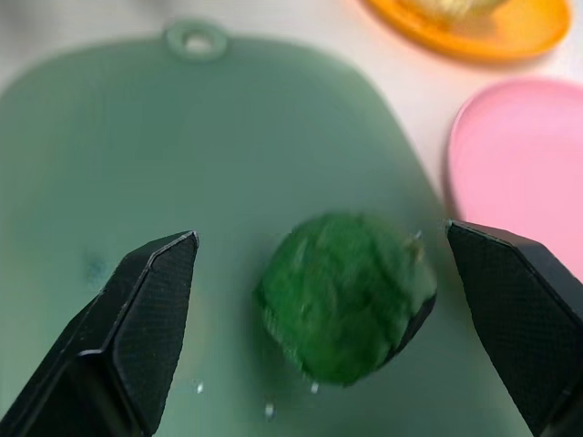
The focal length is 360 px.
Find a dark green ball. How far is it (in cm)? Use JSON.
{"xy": [345, 292], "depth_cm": 10.4}
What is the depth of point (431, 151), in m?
0.21
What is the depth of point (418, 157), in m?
0.21
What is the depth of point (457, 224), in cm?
9.7
